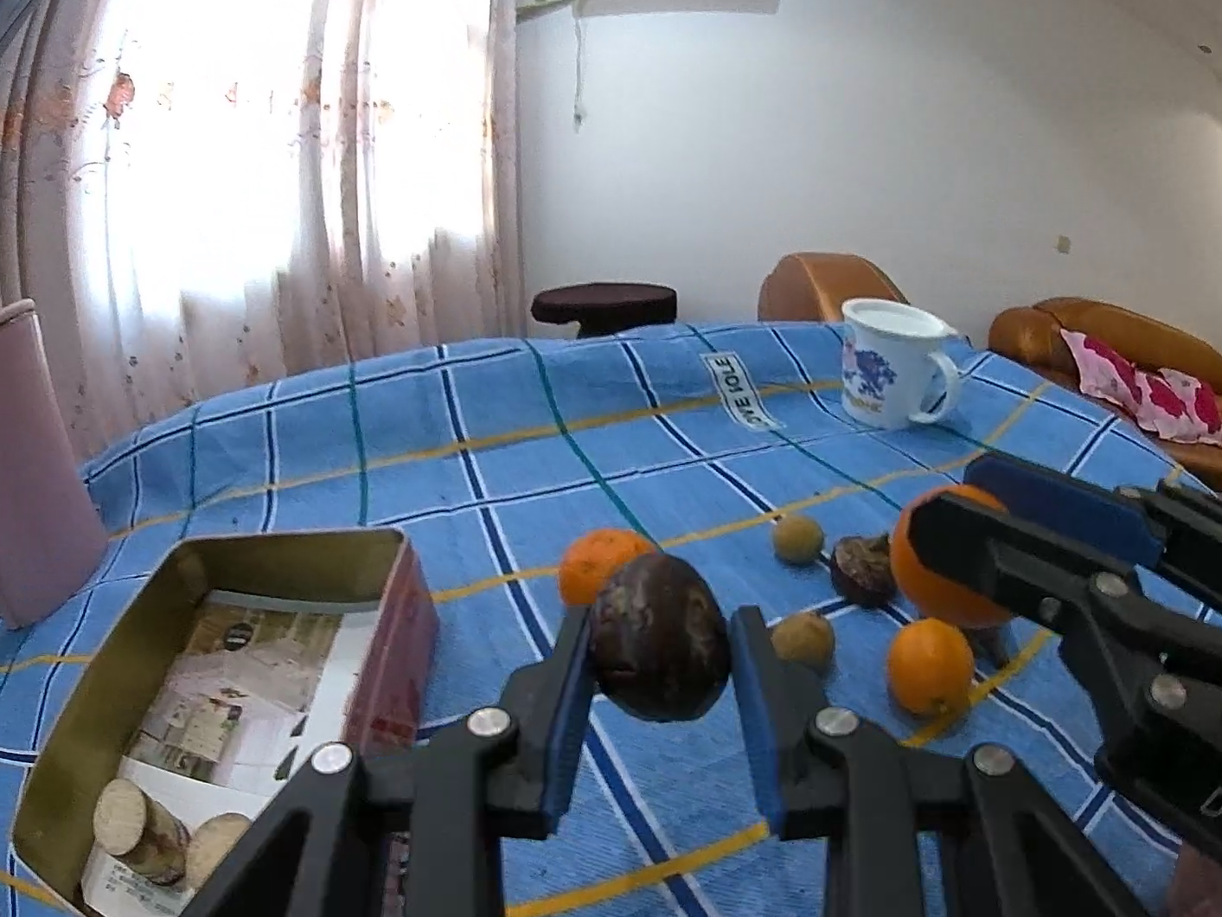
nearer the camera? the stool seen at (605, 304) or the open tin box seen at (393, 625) open tin box
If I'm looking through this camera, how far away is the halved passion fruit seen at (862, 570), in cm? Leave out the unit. 23.7
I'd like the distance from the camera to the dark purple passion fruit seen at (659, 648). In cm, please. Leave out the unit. 10.1
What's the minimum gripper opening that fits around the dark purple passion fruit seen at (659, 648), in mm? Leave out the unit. 29
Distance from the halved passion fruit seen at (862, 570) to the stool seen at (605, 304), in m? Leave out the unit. 1.897
